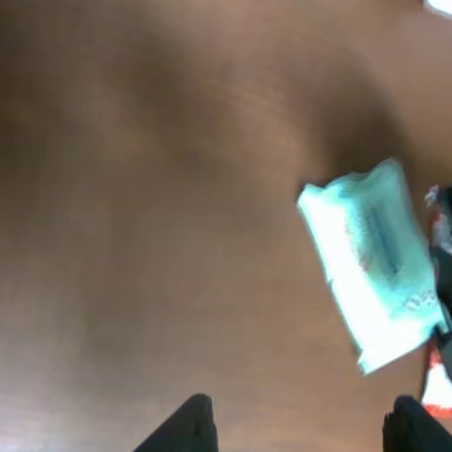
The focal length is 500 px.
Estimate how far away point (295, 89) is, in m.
0.381
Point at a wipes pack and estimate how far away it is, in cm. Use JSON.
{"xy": [357, 212], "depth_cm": 35.7}
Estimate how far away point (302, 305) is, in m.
0.350
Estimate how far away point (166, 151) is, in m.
0.333
